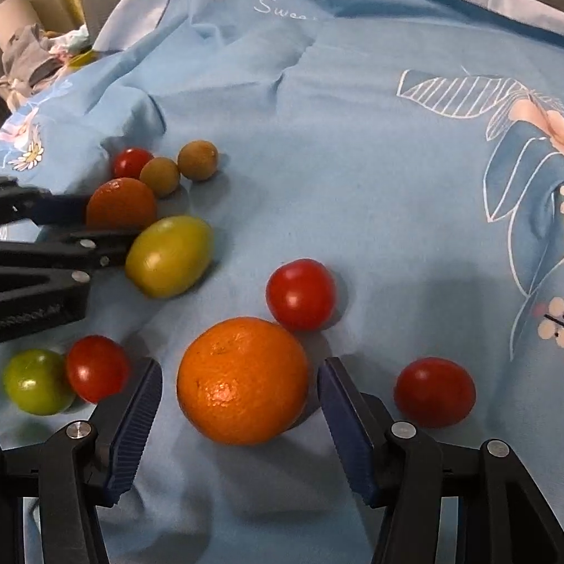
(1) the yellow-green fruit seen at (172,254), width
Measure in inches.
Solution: 1.8 inches
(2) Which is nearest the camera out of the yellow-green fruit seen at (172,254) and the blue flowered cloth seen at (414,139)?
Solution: the yellow-green fruit
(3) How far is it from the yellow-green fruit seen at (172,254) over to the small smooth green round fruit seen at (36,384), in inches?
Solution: 3.5 inches
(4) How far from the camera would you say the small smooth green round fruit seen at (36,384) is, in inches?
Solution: 5.1 inches
